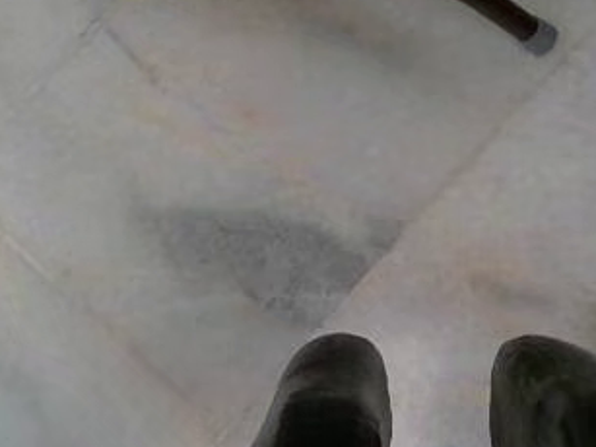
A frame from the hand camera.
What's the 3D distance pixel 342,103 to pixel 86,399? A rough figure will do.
33 cm
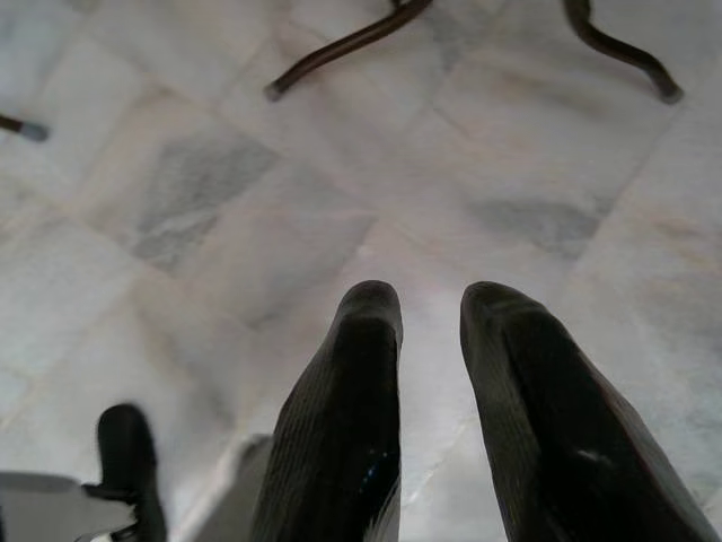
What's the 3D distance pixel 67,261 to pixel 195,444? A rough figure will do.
34 cm
